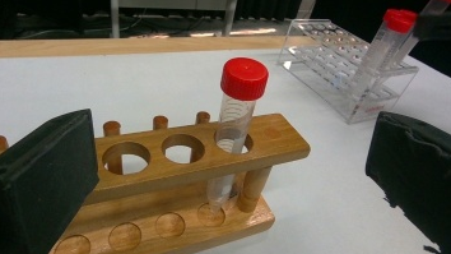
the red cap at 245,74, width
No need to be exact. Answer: 2cm.
